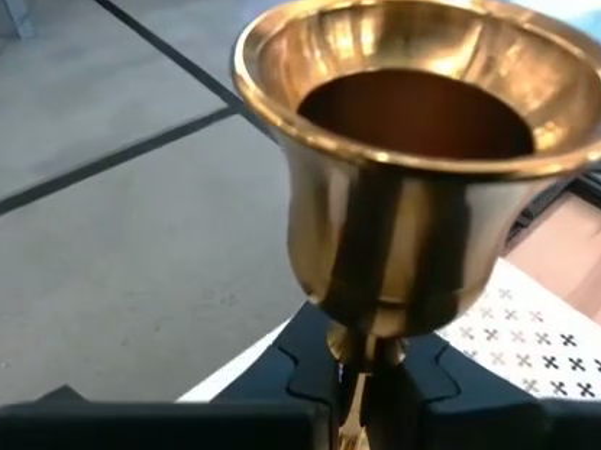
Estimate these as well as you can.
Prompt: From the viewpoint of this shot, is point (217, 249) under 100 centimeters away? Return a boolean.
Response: False

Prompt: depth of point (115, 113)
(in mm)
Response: 1918 millimeters

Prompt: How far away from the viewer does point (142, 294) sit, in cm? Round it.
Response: 134 centimeters

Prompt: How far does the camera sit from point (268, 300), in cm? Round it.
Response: 134 centimeters

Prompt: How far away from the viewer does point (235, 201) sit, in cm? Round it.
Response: 161 centimeters

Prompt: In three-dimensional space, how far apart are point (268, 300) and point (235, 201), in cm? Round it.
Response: 42 centimeters

